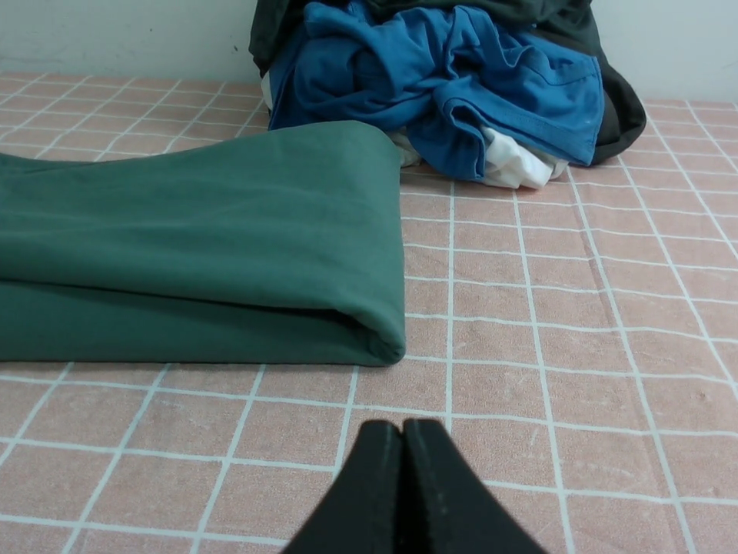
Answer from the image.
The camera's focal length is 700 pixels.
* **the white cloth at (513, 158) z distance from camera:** 52.1 centimetres
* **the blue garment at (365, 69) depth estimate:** 53.1 centimetres
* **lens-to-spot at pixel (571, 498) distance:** 29.1 centimetres
